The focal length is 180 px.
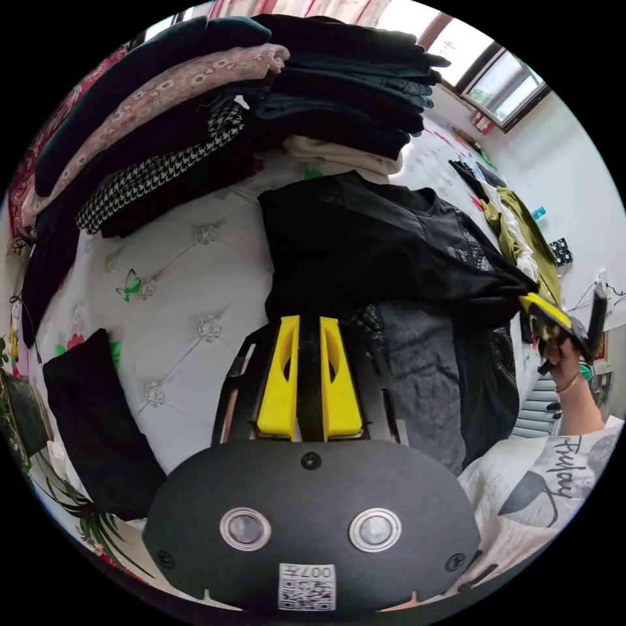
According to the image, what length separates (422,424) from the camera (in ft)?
0.80

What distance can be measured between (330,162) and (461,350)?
0.50 metres

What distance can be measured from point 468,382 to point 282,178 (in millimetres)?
553

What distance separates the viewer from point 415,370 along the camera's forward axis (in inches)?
10.12

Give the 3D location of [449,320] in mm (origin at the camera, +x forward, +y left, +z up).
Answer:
(285, -247, -4)

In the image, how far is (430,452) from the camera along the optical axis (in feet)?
0.77

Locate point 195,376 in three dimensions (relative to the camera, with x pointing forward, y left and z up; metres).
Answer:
(0.211, 0.164, -0.079)

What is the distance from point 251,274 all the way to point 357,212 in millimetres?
205

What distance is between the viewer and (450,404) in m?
0.26

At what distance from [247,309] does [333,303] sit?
0.12m

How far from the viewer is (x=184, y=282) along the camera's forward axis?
0.761 feet

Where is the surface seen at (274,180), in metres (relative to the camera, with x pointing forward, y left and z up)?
(0.299, 0.082, 0.272)

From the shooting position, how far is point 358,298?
0.25 metres

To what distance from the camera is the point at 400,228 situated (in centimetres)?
29.2

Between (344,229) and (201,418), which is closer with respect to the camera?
(201,418)

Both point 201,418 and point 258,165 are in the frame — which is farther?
point 258,165

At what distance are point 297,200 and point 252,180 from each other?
125 millimetres

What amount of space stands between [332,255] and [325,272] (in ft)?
0.10

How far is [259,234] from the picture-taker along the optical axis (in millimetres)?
270

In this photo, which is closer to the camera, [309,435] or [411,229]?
[309,435]

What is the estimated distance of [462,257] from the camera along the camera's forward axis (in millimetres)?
330
